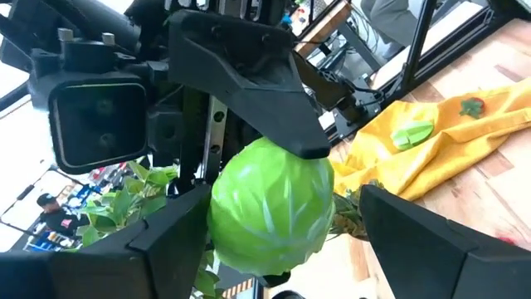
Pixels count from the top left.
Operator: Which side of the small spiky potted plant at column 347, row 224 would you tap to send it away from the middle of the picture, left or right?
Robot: left
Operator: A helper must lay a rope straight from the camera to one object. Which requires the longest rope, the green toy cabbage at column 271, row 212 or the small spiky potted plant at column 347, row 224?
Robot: the small spiky potted plant
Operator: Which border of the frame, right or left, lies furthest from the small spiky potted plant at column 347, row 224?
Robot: left
